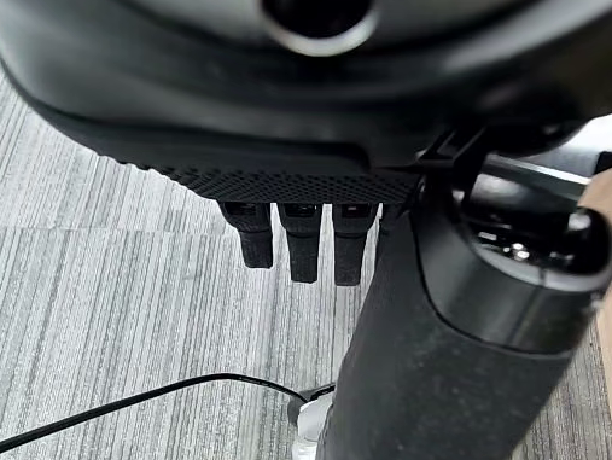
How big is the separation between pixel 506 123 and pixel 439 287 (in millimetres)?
25

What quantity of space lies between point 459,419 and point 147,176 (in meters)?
0.687

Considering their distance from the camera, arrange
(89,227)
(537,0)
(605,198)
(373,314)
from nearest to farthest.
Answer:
(537,0), (373,314), (605,198), (89,227)

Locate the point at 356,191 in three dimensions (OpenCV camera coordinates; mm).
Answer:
(11, -8, 82)

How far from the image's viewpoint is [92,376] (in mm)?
536

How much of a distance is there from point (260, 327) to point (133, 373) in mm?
191

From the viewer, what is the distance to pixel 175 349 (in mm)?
545

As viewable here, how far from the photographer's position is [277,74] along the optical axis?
0.049 m

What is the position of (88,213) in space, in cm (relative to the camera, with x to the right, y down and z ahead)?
(-35.6, -2.5, 63.9)

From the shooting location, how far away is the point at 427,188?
5.9cm

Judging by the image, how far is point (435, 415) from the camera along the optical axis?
0.185 feet

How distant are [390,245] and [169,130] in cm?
3.9

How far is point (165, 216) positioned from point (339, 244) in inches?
21.06

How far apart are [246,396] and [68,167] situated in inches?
19.69

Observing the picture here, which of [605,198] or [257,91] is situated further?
[605,198]

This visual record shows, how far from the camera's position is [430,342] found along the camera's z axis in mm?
52

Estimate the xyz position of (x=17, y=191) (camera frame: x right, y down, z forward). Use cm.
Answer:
(-48.2, -6.2, 66.1)

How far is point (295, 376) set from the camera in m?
0.522

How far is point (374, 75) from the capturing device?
0.048m

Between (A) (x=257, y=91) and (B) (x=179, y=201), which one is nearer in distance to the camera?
(A) (x=257, y=91)

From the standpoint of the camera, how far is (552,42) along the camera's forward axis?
4.3 centimetres

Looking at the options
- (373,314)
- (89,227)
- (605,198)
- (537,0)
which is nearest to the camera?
(537,0)

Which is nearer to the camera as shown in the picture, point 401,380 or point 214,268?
point 401,380
